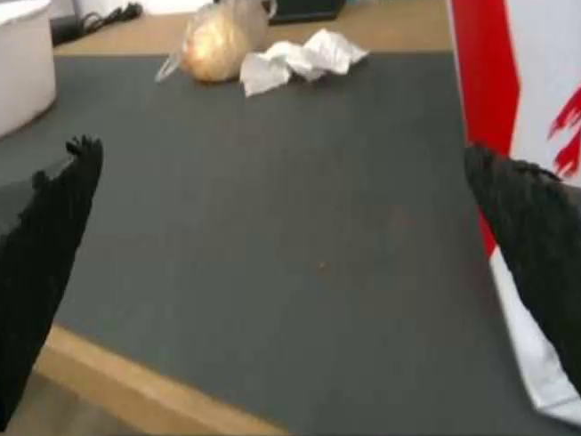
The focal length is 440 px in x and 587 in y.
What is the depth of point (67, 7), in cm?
110.8
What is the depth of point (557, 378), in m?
0.154
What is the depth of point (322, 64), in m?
0.426
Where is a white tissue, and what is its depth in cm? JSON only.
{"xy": [326, 53], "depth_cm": 44.9}
